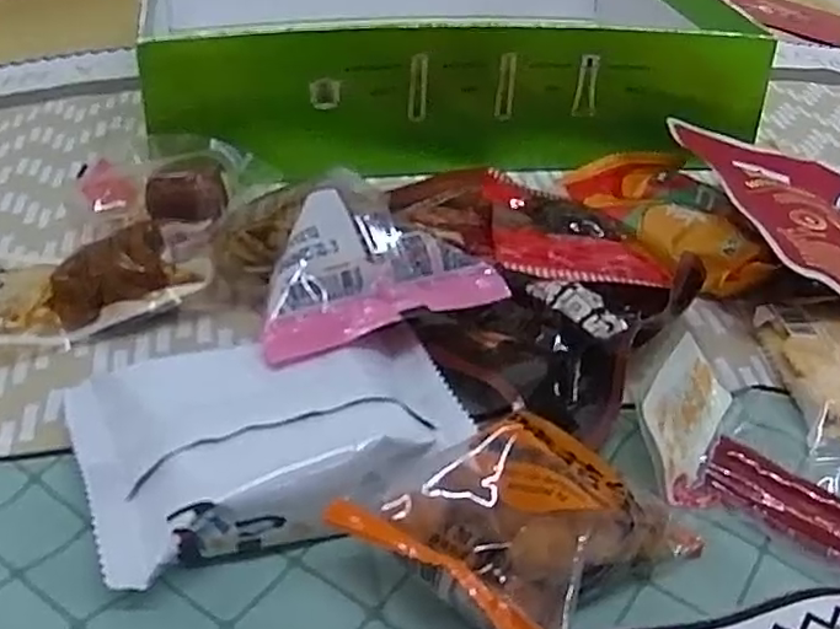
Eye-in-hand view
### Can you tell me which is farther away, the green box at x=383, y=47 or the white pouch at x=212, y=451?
green box

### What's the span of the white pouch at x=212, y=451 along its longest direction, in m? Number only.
0.102

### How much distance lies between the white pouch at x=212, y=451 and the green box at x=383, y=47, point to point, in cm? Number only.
19.4

